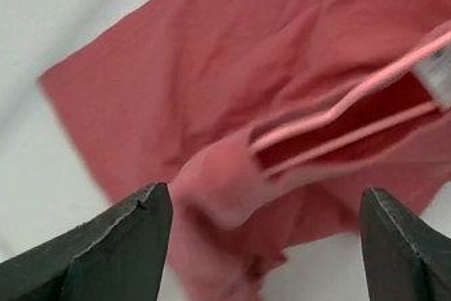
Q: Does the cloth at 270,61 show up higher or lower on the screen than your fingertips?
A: higher
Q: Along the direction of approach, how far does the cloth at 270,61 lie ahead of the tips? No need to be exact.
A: ~27 cm
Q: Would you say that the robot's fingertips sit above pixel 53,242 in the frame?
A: yes
